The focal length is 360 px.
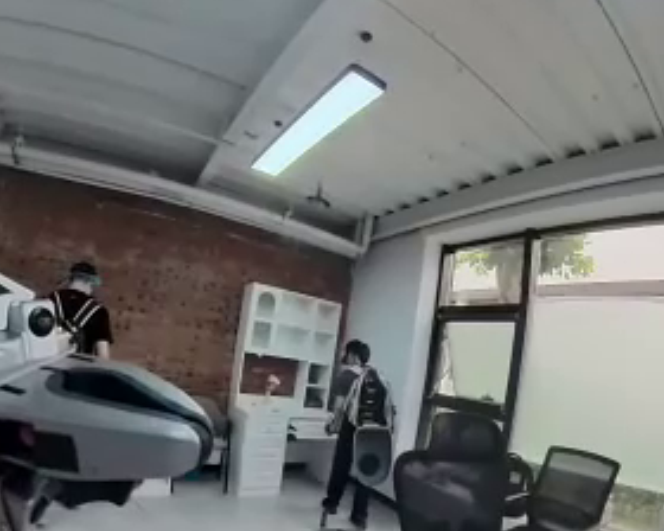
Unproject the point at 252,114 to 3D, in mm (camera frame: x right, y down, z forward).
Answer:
(-496, -963, 2262)

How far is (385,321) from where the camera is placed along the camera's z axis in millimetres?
3658

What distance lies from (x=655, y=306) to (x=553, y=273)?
842 mm

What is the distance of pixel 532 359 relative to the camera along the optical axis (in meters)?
2.528

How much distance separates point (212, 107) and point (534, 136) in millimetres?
2192

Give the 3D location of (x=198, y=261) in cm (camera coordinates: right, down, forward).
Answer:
(-130.3, -6.5, 343.0)

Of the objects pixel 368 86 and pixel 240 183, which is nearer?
pixel 368 86

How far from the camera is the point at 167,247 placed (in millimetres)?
3294

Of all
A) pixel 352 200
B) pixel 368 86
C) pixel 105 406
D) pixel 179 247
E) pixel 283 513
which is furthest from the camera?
pixel 352 200

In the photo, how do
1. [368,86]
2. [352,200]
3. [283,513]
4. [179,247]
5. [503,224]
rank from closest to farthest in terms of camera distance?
[368,86]
[283,513]
[503,224]
[179,247]
[352,200]

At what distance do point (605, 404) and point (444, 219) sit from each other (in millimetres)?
2061

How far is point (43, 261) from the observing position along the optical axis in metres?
2.686

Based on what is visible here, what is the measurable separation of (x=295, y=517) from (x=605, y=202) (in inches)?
130.20

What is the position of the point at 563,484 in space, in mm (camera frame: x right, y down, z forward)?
(1413, 1248, 1631)

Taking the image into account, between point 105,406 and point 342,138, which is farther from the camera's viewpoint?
point 342,138

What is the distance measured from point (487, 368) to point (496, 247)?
3.663ft

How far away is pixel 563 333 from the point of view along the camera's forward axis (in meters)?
2.398

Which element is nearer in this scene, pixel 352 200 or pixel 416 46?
pixel 416 46

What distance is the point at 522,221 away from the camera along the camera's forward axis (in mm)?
2753

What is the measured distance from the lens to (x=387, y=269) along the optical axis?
386.9cm

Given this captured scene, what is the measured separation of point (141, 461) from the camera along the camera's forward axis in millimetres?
121

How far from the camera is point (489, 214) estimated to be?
2.921 metres

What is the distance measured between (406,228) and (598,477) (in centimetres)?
274.2
